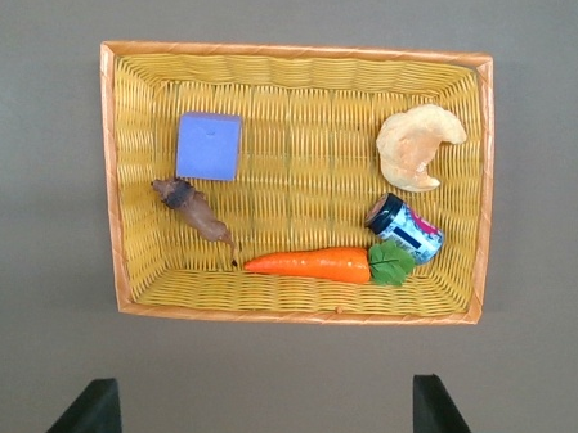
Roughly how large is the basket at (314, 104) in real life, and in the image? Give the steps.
True size ≈ 39.0 cm
Edge pixels: (107, 178), (490, 190)
Apparent size = sqrt((490 - 107)^2 + (190 - 178)^2) = 383 px
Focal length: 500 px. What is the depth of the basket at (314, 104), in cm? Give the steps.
Distance = focal length * true size / apparent size = 500 * 39.0 / 383 = 50.9 cm
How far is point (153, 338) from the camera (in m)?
0.59
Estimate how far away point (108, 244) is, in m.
0.58
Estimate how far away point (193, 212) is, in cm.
52.0
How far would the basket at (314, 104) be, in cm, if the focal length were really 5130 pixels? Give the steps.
Distance = focal length * true size / apparent size = 5130 * 39.0 / 383 = 522.4 cm
